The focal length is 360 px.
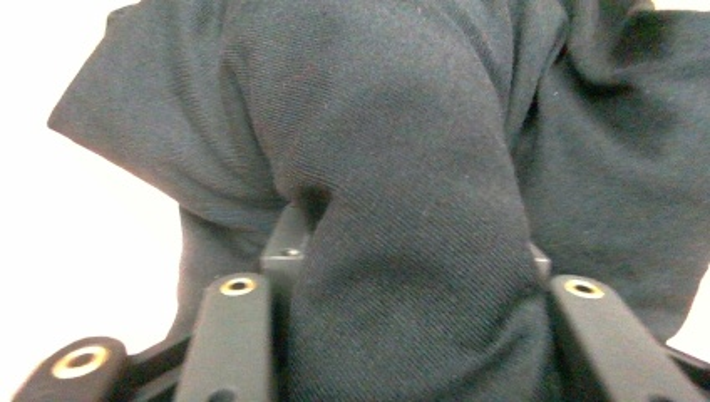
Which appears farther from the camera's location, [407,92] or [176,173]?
[176,173]

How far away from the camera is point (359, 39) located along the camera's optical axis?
76 millimetres

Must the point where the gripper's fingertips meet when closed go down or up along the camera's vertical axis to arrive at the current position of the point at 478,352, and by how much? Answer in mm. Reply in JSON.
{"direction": "down", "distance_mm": 17}

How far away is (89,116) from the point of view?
10.7 centimetres

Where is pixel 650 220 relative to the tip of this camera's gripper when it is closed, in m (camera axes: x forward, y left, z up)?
(0.008, -0.090, 0.001)

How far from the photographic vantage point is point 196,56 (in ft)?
0.334

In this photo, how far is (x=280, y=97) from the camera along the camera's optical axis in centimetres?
8.0

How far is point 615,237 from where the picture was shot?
4.81 inches

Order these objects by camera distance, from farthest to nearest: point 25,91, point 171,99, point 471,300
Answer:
point 25,91 > point 171,99 > point 471,300

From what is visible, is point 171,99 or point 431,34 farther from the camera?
point 171,99

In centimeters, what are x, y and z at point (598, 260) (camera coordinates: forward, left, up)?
(12.3, -8.3, -2.0)

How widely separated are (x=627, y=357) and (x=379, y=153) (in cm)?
5.1

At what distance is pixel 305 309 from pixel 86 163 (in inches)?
6.30

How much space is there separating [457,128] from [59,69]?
0.697 ft

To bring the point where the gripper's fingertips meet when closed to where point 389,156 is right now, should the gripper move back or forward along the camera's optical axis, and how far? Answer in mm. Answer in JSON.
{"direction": "back", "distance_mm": 44}

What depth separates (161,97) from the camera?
0.343 feet

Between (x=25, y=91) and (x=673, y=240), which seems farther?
(x=25, y=91)

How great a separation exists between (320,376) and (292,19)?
7.3 centimetres

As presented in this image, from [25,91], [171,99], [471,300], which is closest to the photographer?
[471,300]

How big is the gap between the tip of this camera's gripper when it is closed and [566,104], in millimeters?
89

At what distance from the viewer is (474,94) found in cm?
7.5

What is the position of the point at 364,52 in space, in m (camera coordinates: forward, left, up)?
(0.074, -0.002, 0.030)

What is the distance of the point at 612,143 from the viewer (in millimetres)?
131

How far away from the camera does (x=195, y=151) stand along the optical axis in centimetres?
10.3

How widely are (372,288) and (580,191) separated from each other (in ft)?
0.333

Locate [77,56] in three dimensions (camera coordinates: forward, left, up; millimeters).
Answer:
(185, 143, 75)

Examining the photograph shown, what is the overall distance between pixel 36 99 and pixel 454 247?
0.220 metres
